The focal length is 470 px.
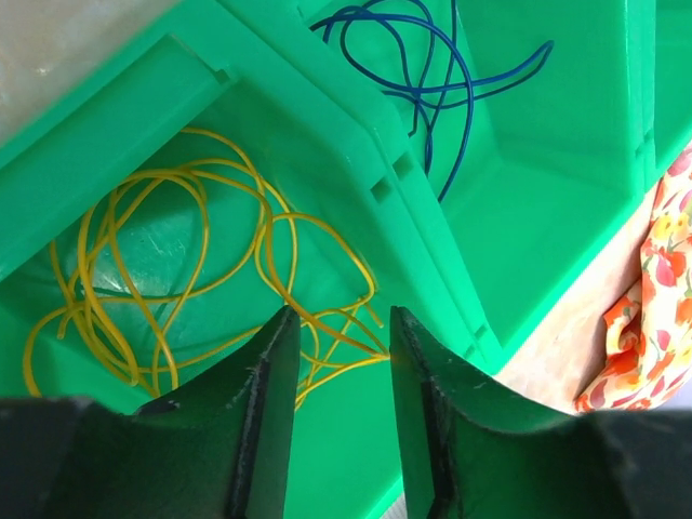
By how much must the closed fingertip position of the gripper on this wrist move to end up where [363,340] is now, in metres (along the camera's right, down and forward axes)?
(0.010, 0.021, 0.084)

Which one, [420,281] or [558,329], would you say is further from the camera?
[558,329]

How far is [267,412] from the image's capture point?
0.09 meters

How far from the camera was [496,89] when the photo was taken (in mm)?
228

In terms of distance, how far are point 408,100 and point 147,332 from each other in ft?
0.50

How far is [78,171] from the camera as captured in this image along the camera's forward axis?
115 millimetres

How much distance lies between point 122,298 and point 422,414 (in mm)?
126

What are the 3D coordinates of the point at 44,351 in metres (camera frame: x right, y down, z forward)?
(-0.095, 0.029, 0.145)

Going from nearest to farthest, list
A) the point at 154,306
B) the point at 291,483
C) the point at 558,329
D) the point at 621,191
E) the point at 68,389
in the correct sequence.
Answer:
the point at 68,389, the point at 154,306, the point at 291,483, the point at 621,191, the point at 558,329

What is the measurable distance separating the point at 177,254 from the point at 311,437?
0.340ft

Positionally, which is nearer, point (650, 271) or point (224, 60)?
point (224, 60)

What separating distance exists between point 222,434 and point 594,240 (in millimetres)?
208

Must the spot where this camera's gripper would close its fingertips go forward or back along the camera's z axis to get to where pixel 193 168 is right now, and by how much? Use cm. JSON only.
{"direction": "forward", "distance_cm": 1.9}

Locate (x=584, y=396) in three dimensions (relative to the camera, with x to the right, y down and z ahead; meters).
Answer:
(0.256, 0.147, 0.499)

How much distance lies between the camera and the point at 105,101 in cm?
11.7

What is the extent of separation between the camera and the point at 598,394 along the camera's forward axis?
48.2cm

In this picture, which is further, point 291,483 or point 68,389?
point 291,483

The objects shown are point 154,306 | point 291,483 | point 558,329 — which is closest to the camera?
point 154,306

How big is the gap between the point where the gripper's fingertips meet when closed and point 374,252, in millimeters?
24

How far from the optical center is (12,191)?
0.11m

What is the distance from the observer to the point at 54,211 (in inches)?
4.44

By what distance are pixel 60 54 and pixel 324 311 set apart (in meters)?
0.14

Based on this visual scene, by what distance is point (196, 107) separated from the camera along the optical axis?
0.403ft

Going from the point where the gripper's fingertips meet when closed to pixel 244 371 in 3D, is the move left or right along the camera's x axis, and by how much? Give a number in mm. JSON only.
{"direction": "left", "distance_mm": 20}

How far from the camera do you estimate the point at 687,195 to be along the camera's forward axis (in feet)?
1.48

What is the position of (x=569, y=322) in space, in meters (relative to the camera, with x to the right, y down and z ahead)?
(0.204, 0.058, 0.426)

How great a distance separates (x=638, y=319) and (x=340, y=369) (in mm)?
378
